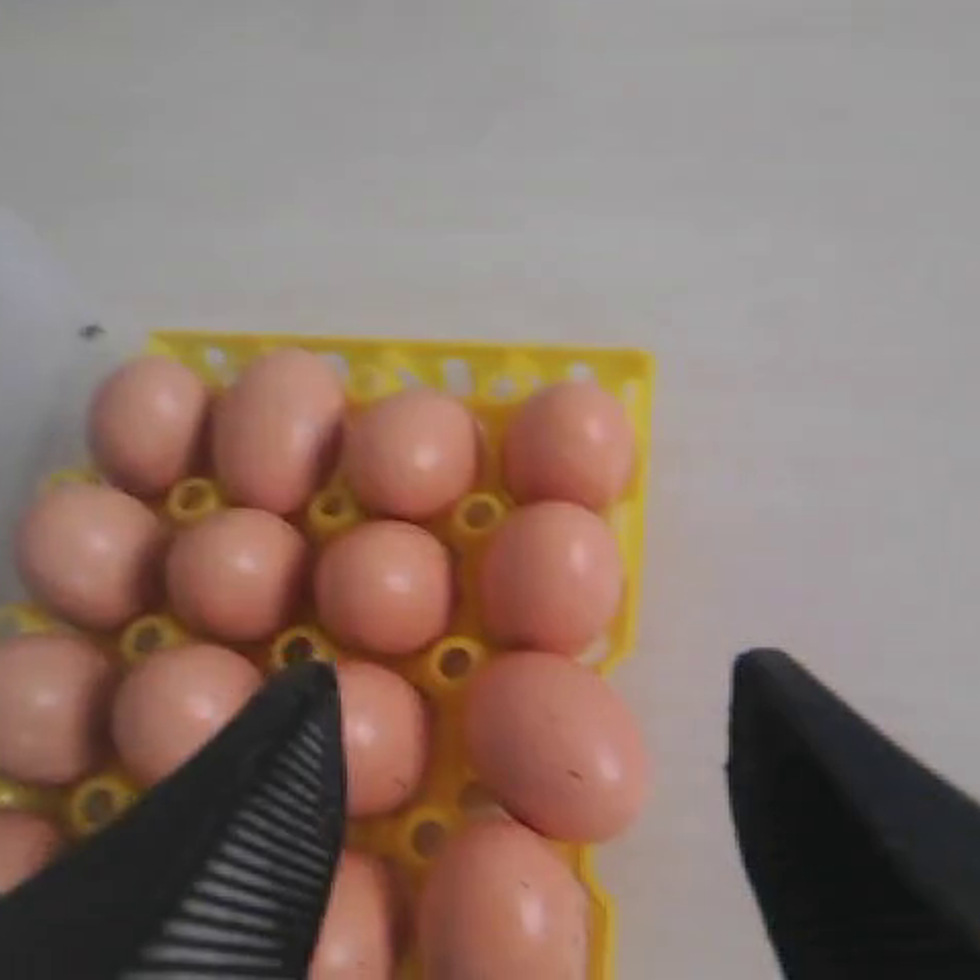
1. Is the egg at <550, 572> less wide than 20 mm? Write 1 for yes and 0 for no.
0
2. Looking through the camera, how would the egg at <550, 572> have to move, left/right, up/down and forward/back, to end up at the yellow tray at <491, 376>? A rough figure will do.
19 mm left, 61 mm up, 67 mm forward
